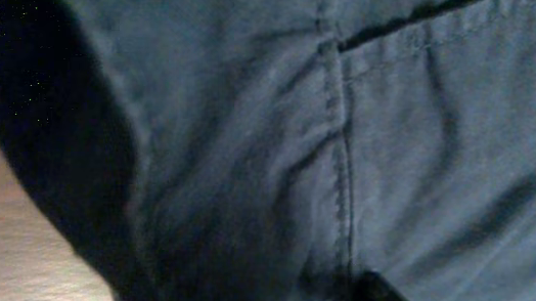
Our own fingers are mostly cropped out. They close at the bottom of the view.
[request] what in-plane offset gets the end effector aligned with the navy cloth at x=271, y=141 in the wrist cam view
No need to be exact. Use a full sentence.
[reply] To line the gripper up with the navy cloth at x=271, y=141, it should move 1 cm to the left and 4 cm up.
[request] In the direction the gripper is pointing, how far off is the navy cloth at x=271, y=141? No need to be exact. Use a full sentence.
[reply] In the gripper's forward direction, the gap from the tips to the navy cloth at x=271, y=141 measures 2 cm.
